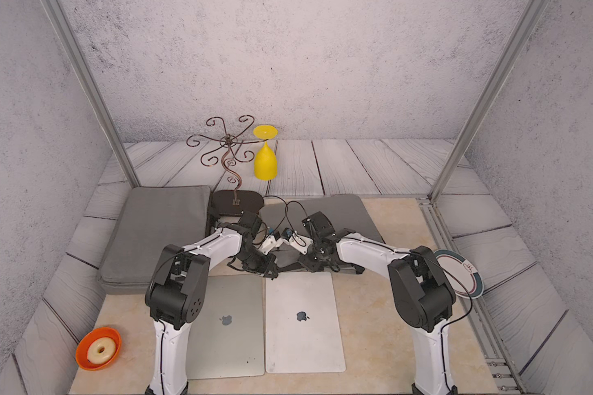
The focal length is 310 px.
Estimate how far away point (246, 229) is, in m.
0.769
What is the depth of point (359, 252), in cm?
66.6
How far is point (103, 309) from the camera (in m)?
0.937
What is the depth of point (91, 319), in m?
0.929
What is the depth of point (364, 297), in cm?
95.8
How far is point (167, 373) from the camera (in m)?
0.612
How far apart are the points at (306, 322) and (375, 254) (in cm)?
36.5
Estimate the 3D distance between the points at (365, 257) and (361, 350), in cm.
34.8
